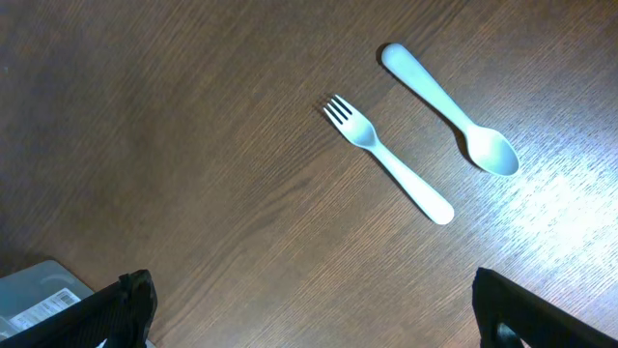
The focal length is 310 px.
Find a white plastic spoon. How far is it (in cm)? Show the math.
Position in the image: (449, 108)
Edges: (386, 46), (513, 173)
Size in the image = √((513 - 386)² + (173 - 46)²) = 180 px
Actual size ≈ 16.1 cm
Distance = focal length · actual size / size in the image = 310 · 16.1 / 180 = 27.7 cm
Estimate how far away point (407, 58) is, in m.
0.275
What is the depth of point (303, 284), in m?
0.325
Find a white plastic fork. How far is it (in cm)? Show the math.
Position in the image: (386, 159)
Edges: (327, 100), (449, 221)
Size in the image = √((449 - 327)² + (221 - 100)²) = 172 px
Actual size ≈ 16.2 cm
Distance = focal length · actual size / size in the image = 310 · 16.2 / 172 = 29.2 cm
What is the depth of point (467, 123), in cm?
28.0
